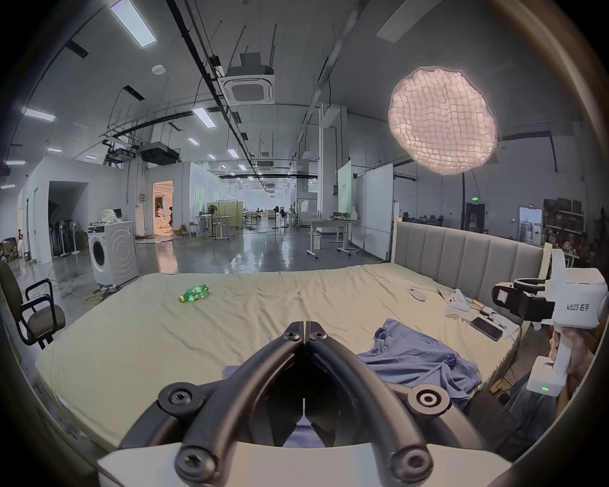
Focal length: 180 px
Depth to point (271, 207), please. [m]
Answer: Seen from the camera, point (271, 207) lies at a depth of 7.49 metres.
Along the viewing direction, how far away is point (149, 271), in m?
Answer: The distance between the camera and point (149, 271) comes out to 2.36 metres.
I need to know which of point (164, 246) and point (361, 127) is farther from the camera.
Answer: Of point (164, 246) and point (361, 127), the one farther from the camera is point (361, 127).
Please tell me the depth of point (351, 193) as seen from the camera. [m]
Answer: Seen from the camera, point (351, 193) lies at a depth of 4.11 metres.
